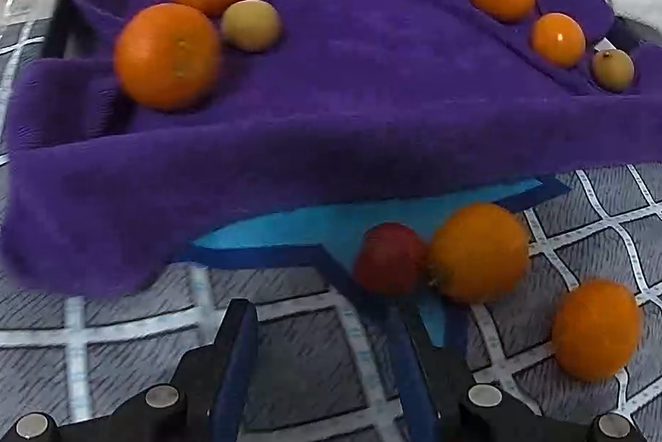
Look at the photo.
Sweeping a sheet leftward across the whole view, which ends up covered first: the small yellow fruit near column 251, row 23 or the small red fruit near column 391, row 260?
the small red fruit
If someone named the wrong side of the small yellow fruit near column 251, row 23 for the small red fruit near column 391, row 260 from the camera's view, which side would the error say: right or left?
left
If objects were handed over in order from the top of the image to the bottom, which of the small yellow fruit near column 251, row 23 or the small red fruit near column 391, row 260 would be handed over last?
the small red fruit
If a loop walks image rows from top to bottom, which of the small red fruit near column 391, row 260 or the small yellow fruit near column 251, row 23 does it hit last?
the small red fruit
